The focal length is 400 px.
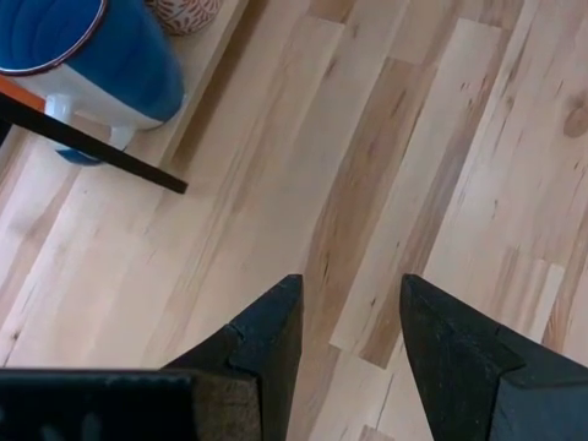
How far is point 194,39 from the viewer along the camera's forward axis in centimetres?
31.5

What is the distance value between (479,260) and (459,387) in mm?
227

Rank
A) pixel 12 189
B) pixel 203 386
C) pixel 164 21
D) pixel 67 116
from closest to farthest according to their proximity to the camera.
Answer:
pixel 203 386
pixel 67 116
pixel 164 21
pixel 12 189

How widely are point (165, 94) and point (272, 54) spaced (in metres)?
0.115

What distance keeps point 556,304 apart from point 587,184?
0.291 ft

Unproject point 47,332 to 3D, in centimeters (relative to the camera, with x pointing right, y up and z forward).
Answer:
(-20.8, -9.5, 34.7)

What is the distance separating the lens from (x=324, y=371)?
0.932 feet

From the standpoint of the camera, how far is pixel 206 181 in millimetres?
340

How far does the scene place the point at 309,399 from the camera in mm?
282

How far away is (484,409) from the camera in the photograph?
0.205 feet

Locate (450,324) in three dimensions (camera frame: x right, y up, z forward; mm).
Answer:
(30, -20, 74)

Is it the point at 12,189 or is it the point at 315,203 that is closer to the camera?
the point at 315,203

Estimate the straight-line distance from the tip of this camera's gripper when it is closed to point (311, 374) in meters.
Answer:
0.200

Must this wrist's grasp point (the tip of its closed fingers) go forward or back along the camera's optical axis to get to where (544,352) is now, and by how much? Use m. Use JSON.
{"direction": "back", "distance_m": 0.046}

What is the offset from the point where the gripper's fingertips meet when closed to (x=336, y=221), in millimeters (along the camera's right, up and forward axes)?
(15, 20, 197)

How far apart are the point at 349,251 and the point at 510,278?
0.376 feet

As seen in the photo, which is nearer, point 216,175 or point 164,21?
point 164,21

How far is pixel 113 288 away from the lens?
0.340 metres

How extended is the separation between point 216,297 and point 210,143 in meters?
0.130

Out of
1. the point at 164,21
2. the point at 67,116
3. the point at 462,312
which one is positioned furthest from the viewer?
the point at 164,21

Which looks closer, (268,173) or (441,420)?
(441,420)

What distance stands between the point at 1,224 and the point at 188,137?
196 millimetres

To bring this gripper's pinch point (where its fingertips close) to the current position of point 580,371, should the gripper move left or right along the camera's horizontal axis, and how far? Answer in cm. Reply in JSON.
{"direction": "right", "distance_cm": 2.6}

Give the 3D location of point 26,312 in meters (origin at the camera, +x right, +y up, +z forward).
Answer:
(-0.231, -0.080, 0.357)

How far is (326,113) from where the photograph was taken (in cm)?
32.6

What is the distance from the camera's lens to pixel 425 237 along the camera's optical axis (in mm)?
286

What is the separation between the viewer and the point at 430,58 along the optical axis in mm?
314
